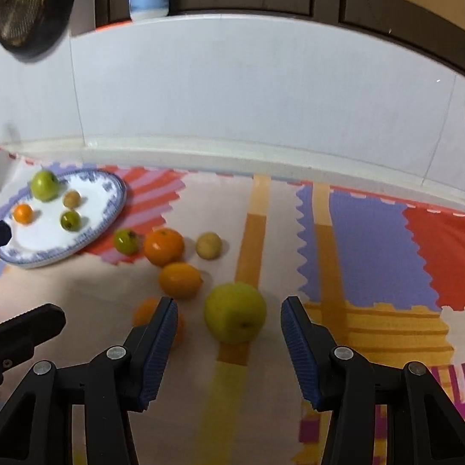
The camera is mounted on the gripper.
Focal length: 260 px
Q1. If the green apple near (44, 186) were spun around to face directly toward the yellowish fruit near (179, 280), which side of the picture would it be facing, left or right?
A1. right

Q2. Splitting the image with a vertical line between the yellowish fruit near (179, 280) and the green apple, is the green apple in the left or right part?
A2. left

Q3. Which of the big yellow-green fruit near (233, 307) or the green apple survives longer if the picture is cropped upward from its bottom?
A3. the green apple

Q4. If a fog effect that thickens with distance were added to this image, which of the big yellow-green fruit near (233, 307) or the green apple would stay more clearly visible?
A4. the big yellow-green fruit

